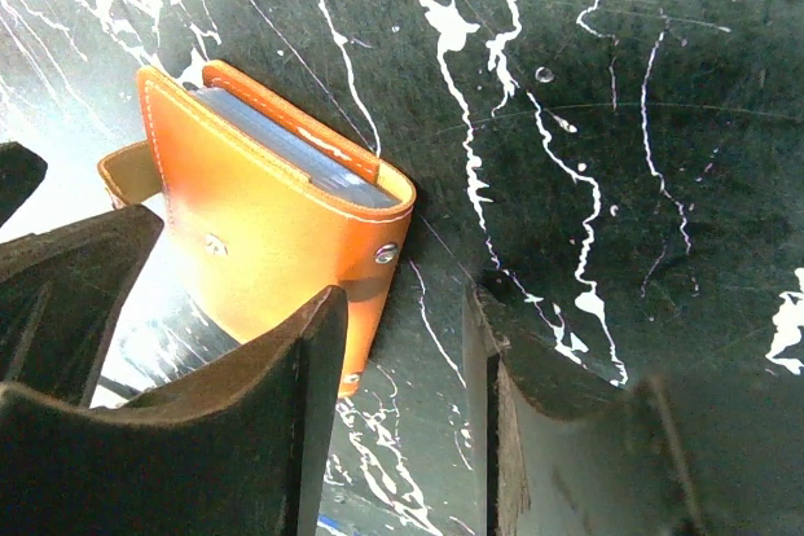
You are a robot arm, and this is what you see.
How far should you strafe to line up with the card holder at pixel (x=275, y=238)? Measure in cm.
Left 3.3 cm.
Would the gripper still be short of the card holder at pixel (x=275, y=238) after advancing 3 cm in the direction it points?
No.
